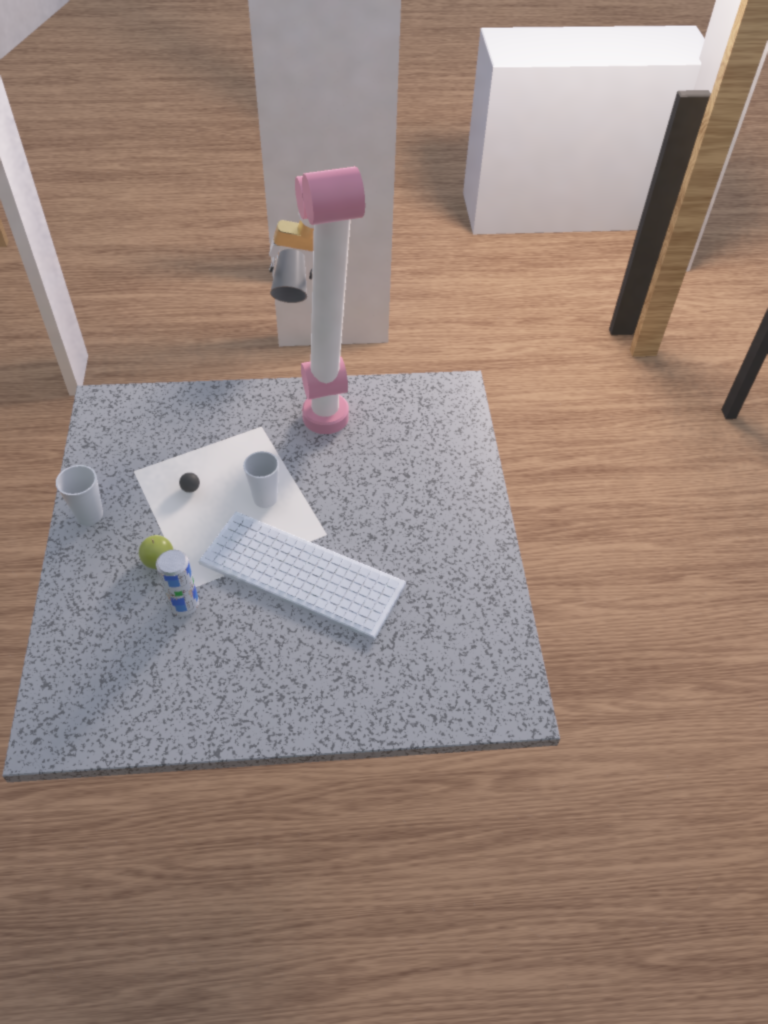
the cup at [85, 501] camera depth:
5.3 ft.
the cup at [85, 501] / the ball at [189, 482] distance:
0.6 ft.
distant one of the ball at [189, 482], the point at [213, 294]:
The point at [213, 294].
the point at [557, 129] depth (from camera):
10.9 ft.
camera-to-point at [73, 468] distance:
5.3 ft.
